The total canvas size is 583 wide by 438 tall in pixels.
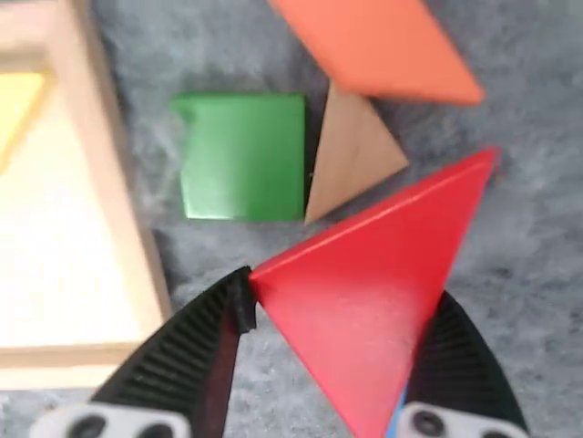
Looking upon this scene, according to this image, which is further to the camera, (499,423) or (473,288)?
(473,288)

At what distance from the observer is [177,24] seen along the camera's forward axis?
0.340ft

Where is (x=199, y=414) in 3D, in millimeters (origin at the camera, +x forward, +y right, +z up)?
(76, -16, -37)

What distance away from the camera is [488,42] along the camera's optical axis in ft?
0.332

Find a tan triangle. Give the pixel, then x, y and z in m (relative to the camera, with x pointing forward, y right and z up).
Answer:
[354,158], at (0.113, 0.019, 0.015)

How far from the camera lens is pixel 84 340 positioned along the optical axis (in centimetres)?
15.1

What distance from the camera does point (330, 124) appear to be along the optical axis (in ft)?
0.359

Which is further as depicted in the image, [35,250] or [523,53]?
[35,250]

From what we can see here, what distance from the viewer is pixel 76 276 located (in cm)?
13.9

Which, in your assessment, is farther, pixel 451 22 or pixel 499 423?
pixel 451 22

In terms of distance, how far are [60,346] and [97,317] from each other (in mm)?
22

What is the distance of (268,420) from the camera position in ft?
0.547

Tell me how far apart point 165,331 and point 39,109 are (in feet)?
0.225

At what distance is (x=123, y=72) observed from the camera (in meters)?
0.110

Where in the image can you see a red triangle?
(369, 275)

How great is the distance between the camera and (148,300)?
131 millimetres

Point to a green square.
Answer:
(244,155)

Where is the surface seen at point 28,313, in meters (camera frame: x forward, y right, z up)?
(0.147, -0.091, -0.035)

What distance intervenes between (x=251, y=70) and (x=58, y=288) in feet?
0.323

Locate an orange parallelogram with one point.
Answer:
[378,41]

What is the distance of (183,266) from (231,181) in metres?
0.039
